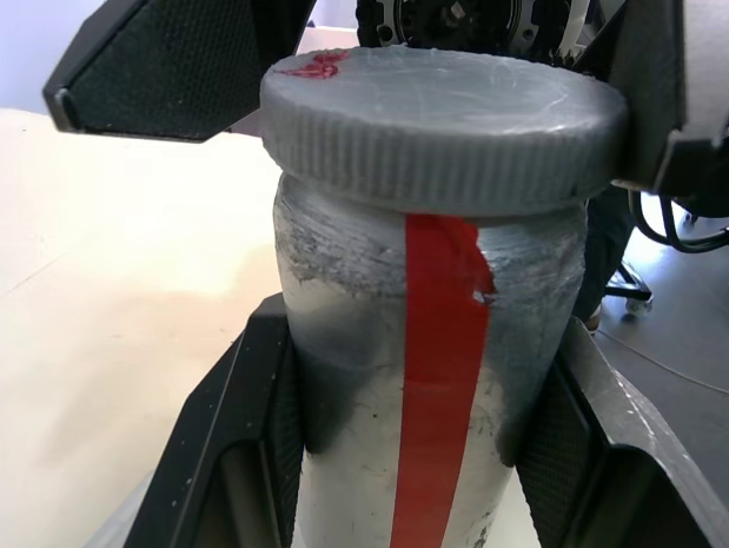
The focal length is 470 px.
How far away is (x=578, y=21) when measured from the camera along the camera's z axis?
11.6cm

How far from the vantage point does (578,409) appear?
61 millimetres

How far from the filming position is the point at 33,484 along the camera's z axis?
0.198 meters

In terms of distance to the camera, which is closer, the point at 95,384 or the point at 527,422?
the point at 527,422

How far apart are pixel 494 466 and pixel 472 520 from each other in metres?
0.016

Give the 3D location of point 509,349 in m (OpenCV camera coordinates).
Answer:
(0.019, 0.010, 0.060)

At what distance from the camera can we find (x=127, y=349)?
0.894 ft

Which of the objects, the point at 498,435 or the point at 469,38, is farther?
the point at 469,38

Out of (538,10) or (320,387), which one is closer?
(320,387)

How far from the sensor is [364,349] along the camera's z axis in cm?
6.1

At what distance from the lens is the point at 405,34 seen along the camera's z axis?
0.125 meters

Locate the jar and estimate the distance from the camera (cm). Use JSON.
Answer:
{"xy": [422, 401], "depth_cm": 6.2}

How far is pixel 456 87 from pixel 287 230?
0.029 metres

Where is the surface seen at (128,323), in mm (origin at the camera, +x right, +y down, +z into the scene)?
(-149, 32, 294)

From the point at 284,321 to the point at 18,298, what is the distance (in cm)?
32.6

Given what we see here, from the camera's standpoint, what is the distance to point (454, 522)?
7.9 cm

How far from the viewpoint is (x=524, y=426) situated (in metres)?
0.072

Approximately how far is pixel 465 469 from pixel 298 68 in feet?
0.208
